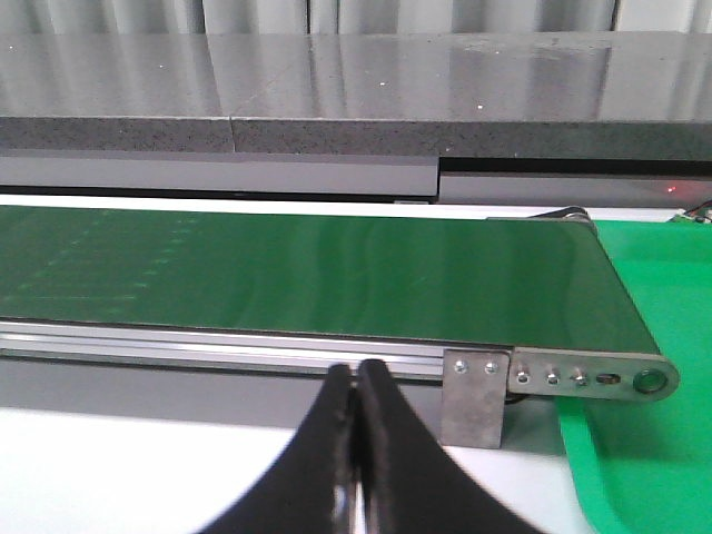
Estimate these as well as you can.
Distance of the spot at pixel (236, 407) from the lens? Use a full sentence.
Along the camera's viewing axis, the spot at pixel (236, 407) is 35 centimetres out.

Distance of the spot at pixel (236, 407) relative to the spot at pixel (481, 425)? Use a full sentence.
The distance separating the spot at pixel (481, 425) and the spot at pixel (236, 407) is roughly 15 centimetres.

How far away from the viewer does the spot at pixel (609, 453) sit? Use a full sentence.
Along the camera's viewing axis, the spot at pixel (609, 453) is 30 centimetres out.

